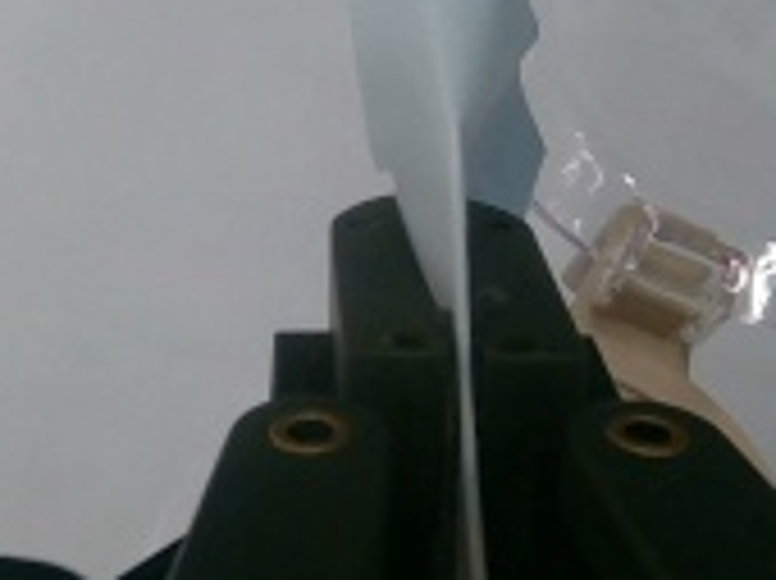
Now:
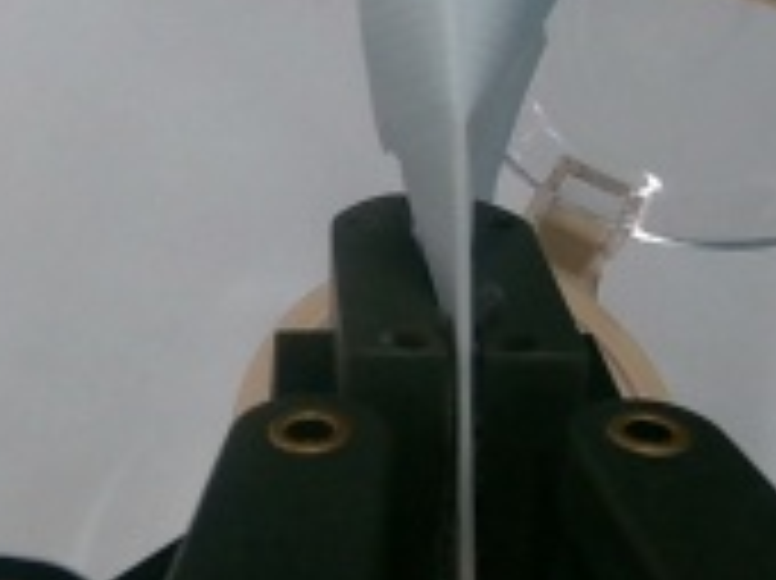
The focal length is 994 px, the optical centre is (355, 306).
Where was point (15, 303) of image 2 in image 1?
[39, 329]
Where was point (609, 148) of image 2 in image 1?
[699, 211]
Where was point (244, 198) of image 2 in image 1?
[276, 181]
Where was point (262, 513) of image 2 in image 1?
on the gripper
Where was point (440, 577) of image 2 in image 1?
on the gripper
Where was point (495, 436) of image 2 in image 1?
on the gripper
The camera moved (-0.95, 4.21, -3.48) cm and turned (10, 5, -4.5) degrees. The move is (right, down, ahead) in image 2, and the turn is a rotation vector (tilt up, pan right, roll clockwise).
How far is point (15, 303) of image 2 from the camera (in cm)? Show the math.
Same point in image 1: (39, 329)
Lens distortion: small
Without the rotation = (39, 329) rotated by (-10, -5, 4.5) degrees = (-74, 479)
Disparity in y = 479 − 303 = 176 px
Pixels from centre = 479 − 306 = 173 px
Depth = (focal length × move down − pixels from centre × move ahead) / disparity = (994 × 4.21 − 173 × (-3.48)) / 176 = (4184.74 − (-602.04)) / 176 = 4786.78 / 176 = 27.2 cm
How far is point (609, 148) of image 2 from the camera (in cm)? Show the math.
Same point in image 1: (699, 211)
Lens distortion: small
Without the rotation = (699, 211) rotated by (-10, -5, 4.5) degrees = (604, 408)
Disparity in y = 408 − 148 = 260 px
Pixels from centre = 408 − 306 = 102 px
Depth = (focal length × move down − pixels from centre × move ahead) / disparity = (994 × 4.21 − 102 × (-3.48)) / 260 = (4184.74 − (-354.96)) / 260 = 4539.7 / 260 = 17.5 cm
